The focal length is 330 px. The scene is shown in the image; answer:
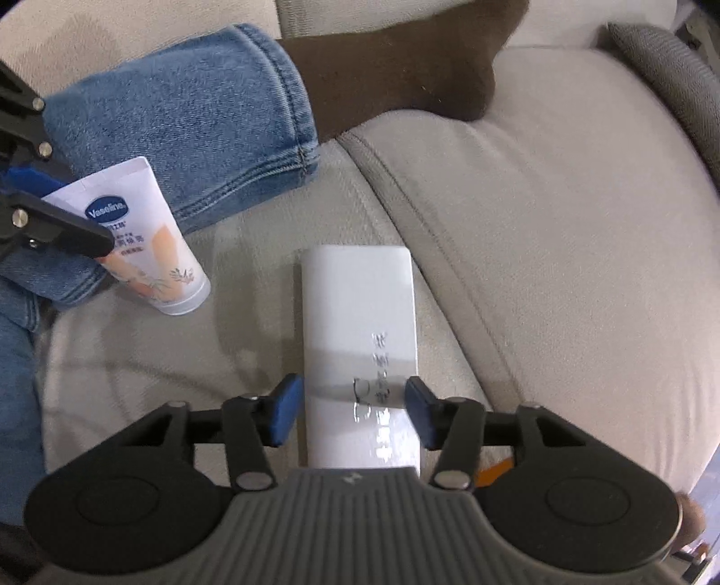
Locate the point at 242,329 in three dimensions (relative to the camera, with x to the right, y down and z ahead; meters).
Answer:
(-0.072, 0.017, 0.211)

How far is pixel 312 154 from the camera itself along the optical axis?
0.703 ft

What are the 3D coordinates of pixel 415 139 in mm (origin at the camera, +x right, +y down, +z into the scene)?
(52, -136, 250)

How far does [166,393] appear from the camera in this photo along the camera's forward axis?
20.0 centimetres

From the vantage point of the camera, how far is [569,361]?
0.715 feet

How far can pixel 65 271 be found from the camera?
0.144m

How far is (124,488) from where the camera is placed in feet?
0.153

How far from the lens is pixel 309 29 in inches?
8.60

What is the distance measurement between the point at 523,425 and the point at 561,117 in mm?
353

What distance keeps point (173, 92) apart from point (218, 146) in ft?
0.160

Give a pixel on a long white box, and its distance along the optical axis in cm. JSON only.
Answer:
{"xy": [355, 306], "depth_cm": 16.8}

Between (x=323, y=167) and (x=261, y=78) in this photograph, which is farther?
(x=323, y=167)

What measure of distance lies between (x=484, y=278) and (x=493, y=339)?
0.044m

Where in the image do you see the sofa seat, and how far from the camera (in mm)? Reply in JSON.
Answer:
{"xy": [240, 308], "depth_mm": 213}

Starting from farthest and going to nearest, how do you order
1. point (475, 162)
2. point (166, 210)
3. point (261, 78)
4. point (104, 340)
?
point (475, 162)
point (104, 340)
point (261, 78)
point (166, 210)

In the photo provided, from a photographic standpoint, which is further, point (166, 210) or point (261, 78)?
point (261, 78)

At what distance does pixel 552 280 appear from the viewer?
0.229 metres

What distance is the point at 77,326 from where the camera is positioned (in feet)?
0.666

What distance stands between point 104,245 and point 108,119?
0.086 metres
